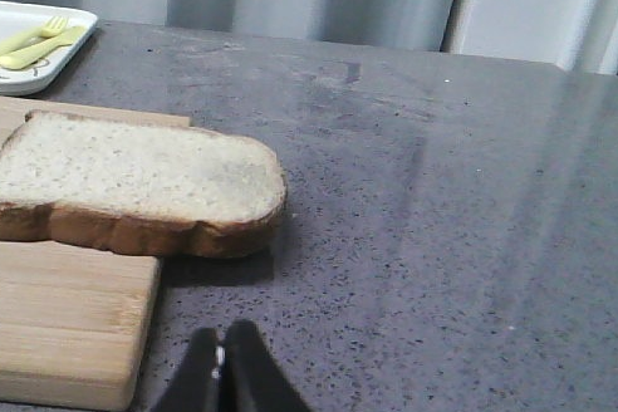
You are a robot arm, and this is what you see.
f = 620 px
In the left-right direction, how far is the bread at (123, 180) from the fingers?
[A] left by 4.7 centimeters
[B] right by 4.7 centimeters
A

How far in front of the end effector tip, along its axis, is the bread at (123, 180)?
[A] 5.4 centimeters
[B] 16.8 centimeters
[C] 3.0 centimeters
[D] 9.5 centimeters
B

